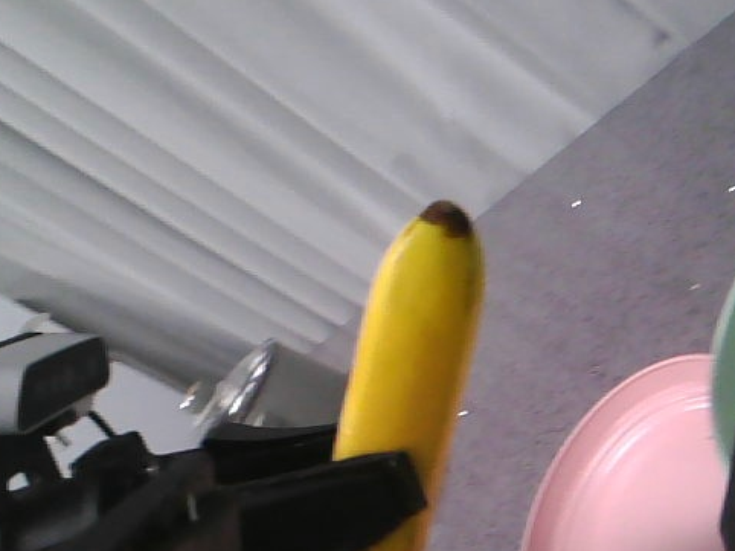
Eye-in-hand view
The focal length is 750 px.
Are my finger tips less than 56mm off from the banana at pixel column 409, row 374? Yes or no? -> no
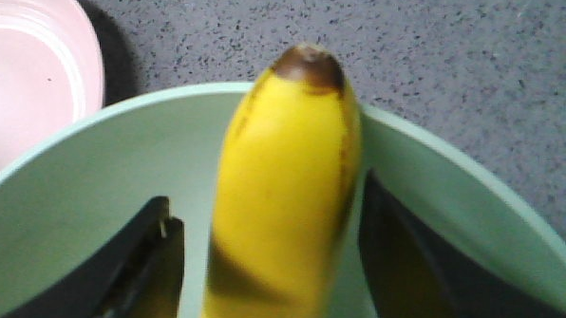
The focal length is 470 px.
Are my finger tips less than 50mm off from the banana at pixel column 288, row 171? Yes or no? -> yes
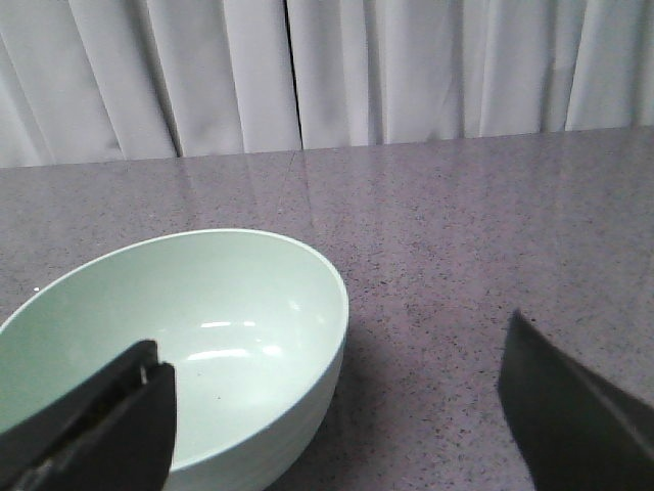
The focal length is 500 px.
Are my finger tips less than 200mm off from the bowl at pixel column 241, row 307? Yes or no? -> no
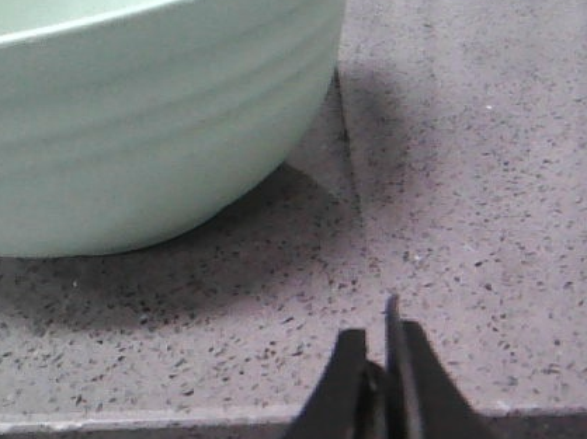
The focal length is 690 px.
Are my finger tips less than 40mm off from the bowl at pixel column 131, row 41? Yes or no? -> no
